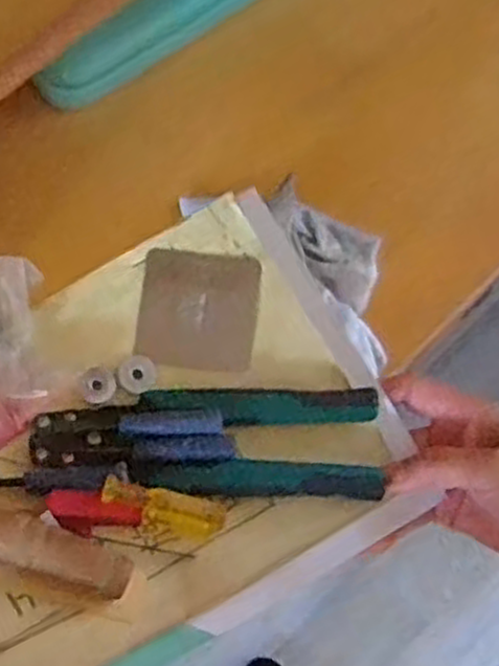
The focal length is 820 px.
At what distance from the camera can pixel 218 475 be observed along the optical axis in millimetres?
432

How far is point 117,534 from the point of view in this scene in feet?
1.351

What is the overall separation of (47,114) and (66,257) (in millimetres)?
116

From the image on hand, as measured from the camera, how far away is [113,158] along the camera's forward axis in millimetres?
715

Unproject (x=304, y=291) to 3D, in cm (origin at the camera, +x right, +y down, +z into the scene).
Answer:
(2.9, -2.1, 47.0)

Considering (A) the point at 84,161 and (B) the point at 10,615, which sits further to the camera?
(A) the point at 84,161

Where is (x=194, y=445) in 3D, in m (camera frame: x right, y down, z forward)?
(-0.030, 0.061, 0.430)

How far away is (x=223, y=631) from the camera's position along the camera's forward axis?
127.7 cm

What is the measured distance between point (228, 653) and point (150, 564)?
0.953 m

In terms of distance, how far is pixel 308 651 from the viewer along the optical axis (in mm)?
1290

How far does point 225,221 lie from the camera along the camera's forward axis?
474mm

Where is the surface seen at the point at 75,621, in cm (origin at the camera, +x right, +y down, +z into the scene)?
(-8.4, 14.0, 37.6)

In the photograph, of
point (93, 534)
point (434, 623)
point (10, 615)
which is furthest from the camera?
point (434, 623)

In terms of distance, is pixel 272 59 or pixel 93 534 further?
pixel 272 59

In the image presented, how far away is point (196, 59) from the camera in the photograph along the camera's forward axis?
760mm

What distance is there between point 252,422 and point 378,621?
970mm

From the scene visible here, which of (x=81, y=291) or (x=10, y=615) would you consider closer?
(x=10, y=615)

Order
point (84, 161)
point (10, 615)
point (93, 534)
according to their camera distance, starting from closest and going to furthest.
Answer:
point (10, 615)
point (93, 534)
point (84, 161)

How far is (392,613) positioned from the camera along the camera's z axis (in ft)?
4.238

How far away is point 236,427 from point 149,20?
0.429 meters

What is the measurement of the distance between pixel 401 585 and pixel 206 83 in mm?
857

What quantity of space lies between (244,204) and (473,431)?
0.579 feet

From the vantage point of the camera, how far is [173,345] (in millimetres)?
456
